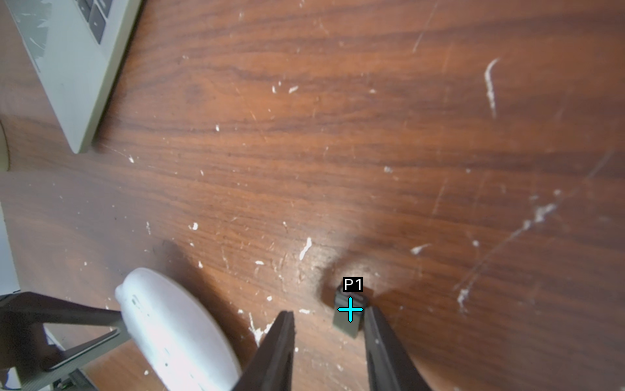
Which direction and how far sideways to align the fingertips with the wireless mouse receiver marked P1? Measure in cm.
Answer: Right 1.2 cm.
